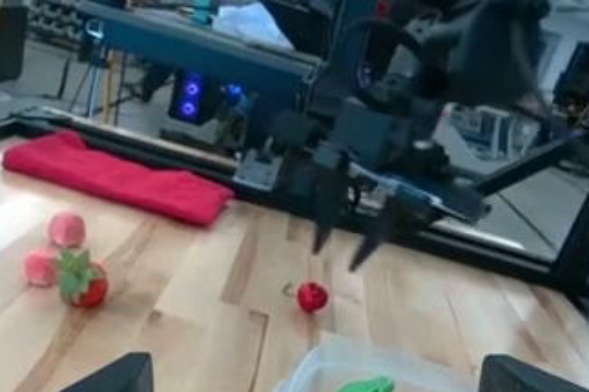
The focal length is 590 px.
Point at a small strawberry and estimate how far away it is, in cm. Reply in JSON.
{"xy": [84, 287], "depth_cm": 44.8}
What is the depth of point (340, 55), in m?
0.643
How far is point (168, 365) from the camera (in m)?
0.408
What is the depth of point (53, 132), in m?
0.837
